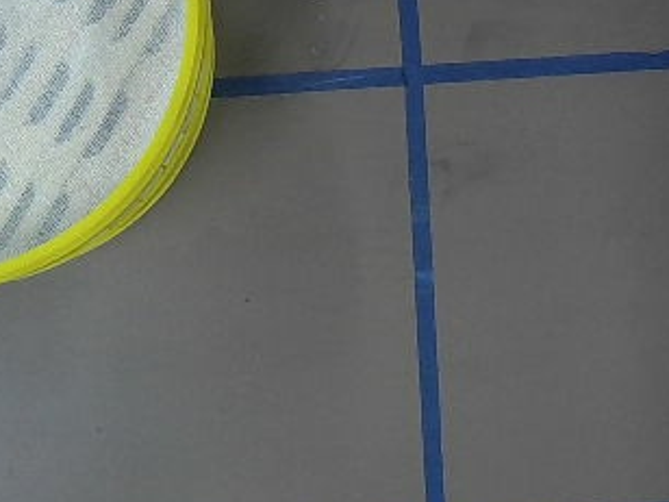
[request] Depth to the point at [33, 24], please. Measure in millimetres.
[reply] 408mm
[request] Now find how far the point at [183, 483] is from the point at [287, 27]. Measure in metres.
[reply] 0.239m
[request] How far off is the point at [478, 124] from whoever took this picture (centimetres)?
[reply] 51.5cm
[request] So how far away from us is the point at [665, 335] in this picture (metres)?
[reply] 0.534m
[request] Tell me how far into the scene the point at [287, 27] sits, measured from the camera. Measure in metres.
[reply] 0.502m
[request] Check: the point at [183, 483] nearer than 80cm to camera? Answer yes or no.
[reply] yes
